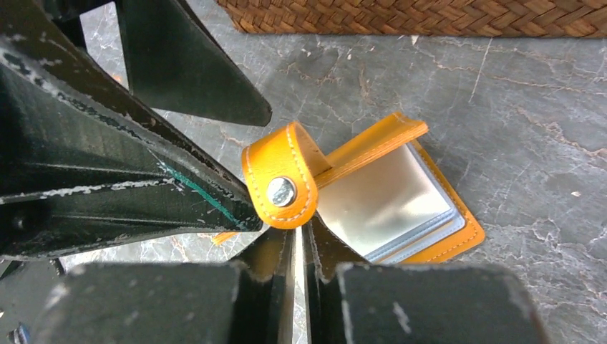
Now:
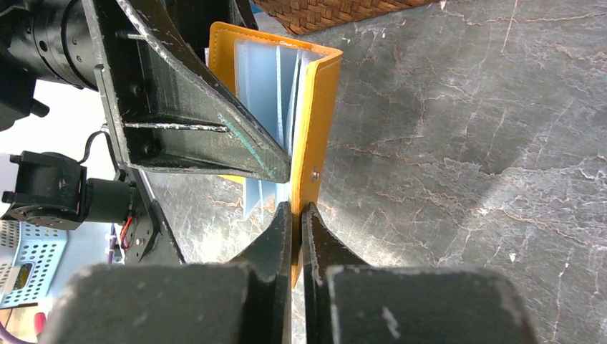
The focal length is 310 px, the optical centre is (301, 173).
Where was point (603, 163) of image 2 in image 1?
[552, 226]
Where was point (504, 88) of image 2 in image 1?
[470, 139]
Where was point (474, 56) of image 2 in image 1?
[443, 101]
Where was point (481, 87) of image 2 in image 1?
[448, 133]
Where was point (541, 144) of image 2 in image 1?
[501, 200]
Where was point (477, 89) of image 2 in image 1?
[444, 134]
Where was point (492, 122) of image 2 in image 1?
[457, 172]
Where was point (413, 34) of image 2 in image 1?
[381, 63]
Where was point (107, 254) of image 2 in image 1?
out of view
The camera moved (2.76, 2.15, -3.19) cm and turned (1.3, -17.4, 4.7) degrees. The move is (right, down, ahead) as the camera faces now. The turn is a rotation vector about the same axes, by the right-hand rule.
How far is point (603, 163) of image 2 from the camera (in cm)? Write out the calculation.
Match in image 1: (552, 226)
Lens distortion: small
Without the rotation = (552, 226) rotated by (-1.3, 17.4, -4.7) degrees = (776, 222)
Parallax in x = 776 − 603 = 173 px
Pixels from centre = 776 − 301 = 475 px
Depth = (focal length × move right − pixels from centre × move ahead) ÷ parallax = (310 × 2.76 − 475 × (-3.19)) ÷ 173 = (855.6 − (-1515.25)) ÷ 173 = 2370.85 ÷ 173 = 13.7 cm
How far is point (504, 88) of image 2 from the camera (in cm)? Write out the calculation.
Match in image 1: (470, 139)
Lens distortion: small
Without the rotation = (470, 139) rotated by (-1.3, 17.4, -4.7) degrees = (616, 116)
Parallax in x = 616 − 504 = 112 px
Pixels from centre = 616 − 301 = 315 px
Depth = (focal length × move right − pixels from centre × move ahead) ÷ parallax = (310 × 2.76 − 315 × (-3.19)) ÷ 112 = (855.6 − (-1004.85)) ÷ 112 = 1860.45 ÷ 112 = 16.6 cm
